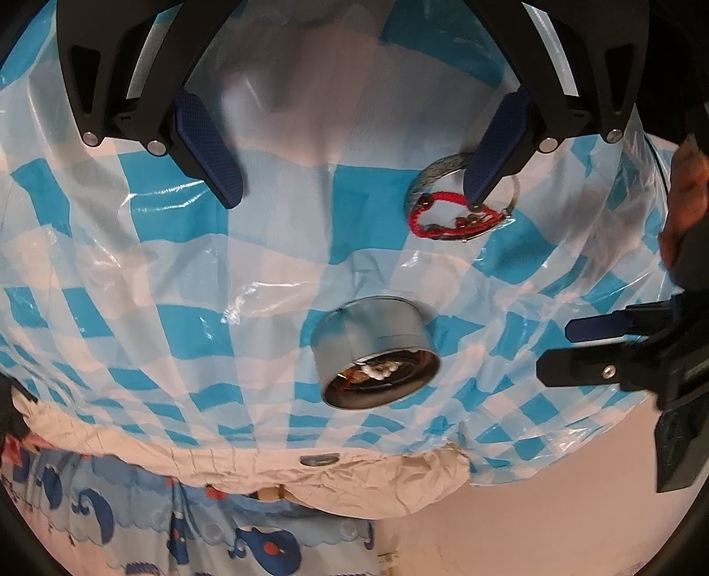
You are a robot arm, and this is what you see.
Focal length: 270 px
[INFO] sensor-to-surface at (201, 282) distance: 15.0 centimetres
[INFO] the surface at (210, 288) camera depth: 15.3 centimetres
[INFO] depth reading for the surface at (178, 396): 21.1 centimetres
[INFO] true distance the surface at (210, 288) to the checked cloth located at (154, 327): 6.4 centimetres
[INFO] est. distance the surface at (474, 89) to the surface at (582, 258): 20.9 centimetres
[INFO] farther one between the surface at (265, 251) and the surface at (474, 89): the surface at (265, 251)
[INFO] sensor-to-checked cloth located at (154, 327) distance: 15.9 centimetres
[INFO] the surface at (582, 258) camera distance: 19.4 centimetres
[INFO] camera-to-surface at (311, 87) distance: 8.2 centimetres
